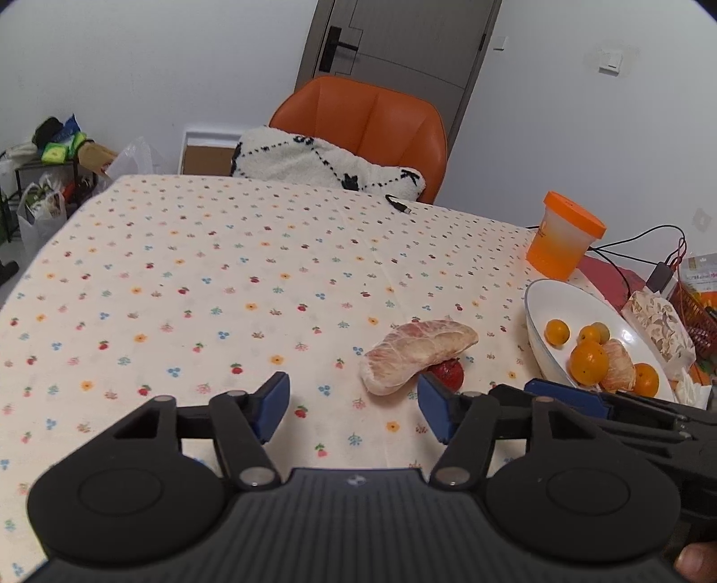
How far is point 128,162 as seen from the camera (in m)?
1.063

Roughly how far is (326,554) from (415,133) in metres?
0.888

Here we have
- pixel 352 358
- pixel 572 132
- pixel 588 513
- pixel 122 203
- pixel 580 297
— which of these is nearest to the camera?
pixel 588 513

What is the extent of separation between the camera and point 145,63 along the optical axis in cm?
98.7

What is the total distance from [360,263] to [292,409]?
165mm

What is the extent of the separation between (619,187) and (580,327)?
0.821 meters

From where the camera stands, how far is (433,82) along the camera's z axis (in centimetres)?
137.5

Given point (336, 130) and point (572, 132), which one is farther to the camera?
point (572, 132)

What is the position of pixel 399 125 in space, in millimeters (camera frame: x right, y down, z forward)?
(116, -457, 786)

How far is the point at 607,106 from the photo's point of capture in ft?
2.382

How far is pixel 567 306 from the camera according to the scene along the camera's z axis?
1.000 feet

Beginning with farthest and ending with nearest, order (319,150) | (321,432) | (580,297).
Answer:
(319,150) → (580,297) → (321,432)

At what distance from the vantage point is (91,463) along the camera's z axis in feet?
0.161

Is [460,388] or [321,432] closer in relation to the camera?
[321,432]

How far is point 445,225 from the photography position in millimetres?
442

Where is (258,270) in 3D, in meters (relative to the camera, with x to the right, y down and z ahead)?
(-0.077, -0.023, 0.256)

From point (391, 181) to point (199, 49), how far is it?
1.168 m

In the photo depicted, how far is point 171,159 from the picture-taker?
1319 mm

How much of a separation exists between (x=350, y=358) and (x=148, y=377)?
0.124 meters

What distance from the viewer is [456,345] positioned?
7.85 inches

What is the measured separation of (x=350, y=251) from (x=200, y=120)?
55.95 inches

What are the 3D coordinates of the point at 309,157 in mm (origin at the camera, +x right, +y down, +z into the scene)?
(-105, -326, 714)

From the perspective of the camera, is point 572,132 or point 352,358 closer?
point 352,358
